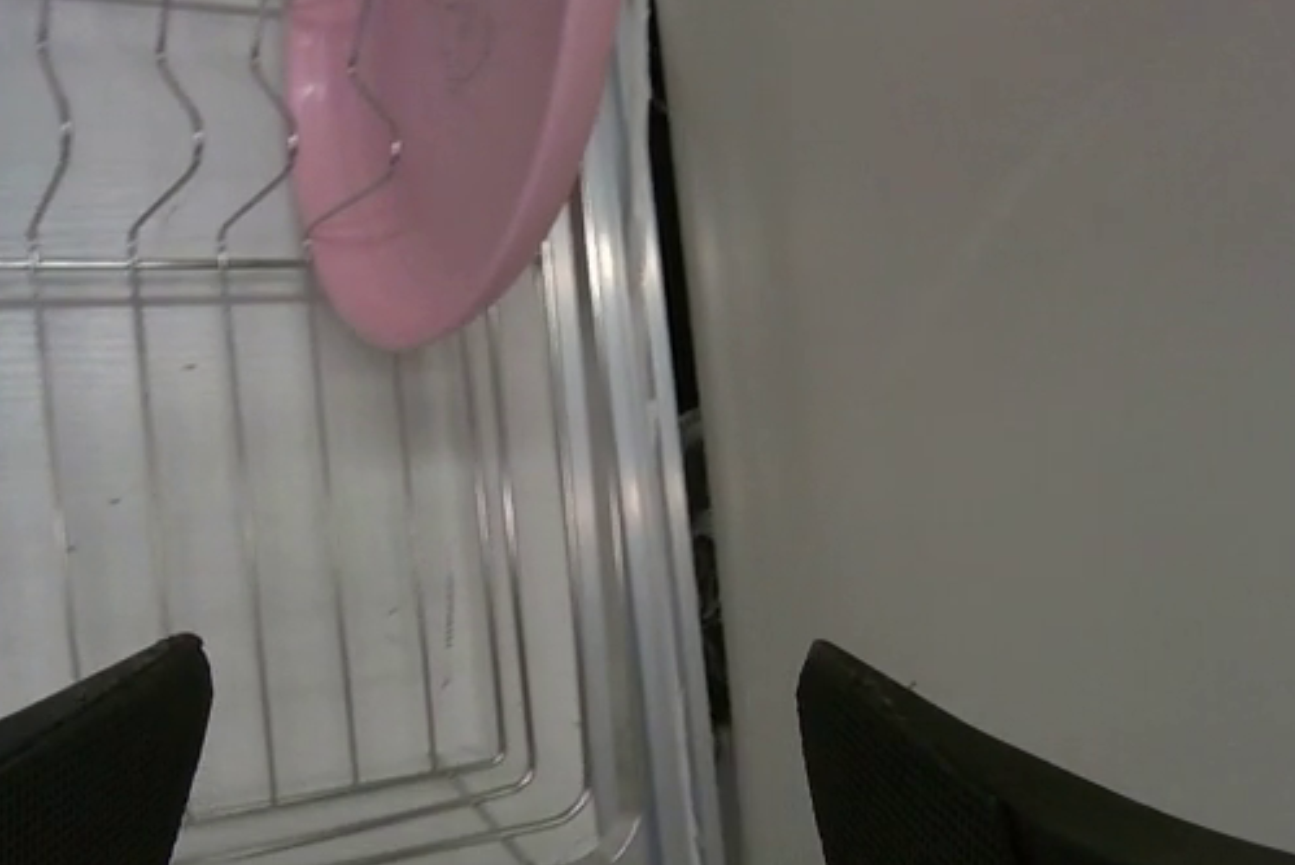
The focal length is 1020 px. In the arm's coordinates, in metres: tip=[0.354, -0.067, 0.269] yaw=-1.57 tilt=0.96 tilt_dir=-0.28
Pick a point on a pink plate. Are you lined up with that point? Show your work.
Pink plate: at (442, 146)
Where the gripper would land if lowered vertically: (281, 606)
Error right in the image ≈ 0.029 m
Error up in the image ≈ 0.137 m
Image right, in the arm's axes = (cos(yaw), sin(yaw)) = (cos(-1.57), sin(-1.57)) = (0.001, -1.000)
Image up, in the arm's axes = (-sin(yaw), cos(yaw)) = (1.000, 0.001)
Move = error right × image right + error up × image up = 0.029 × (0.001, -1.000) + 0.137 × (1.000, 0.001) = (0.137, -0.029) m
Goal = tip + move = (0.354, -0.067) + (0.137, -0.029) = (0.491, -0.096) m
Length of the move = √(0.137² + (-0.029)²) = 0.140 m
Lined up (within 0.02 m)? 0.140 ≥ 0.02, so no
